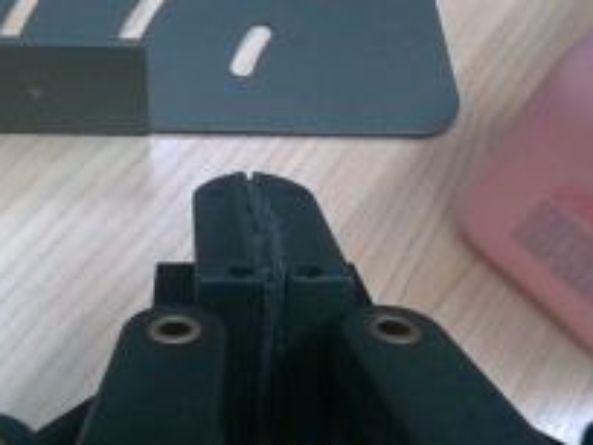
Of the pair the spot at pixel (289, 423) and the rack at pixel (111, 21), the one farther out is the rack at pixel (111, 21).
The spot at pixel (74, 353) lies at roughly 0.159 meters from the camera.
The z-distance from the camera to the spot at pixel (257, 213) is 0.097 meters.
The segment joining the rack at pixel (111, 21) and the spot at pixel (97, 338) has a length of 0.113 meters.
For the spot at pixel (257, 237) versus the spot at pixel (524, 263), the deeper object is the spot at pixel (524, 263).
Relative to the camera, the spot at pixel (187, 239) sits at a depth of 0.179 meters.
The spot at pixel (97, 338) is at a depth of 0.162 meters.
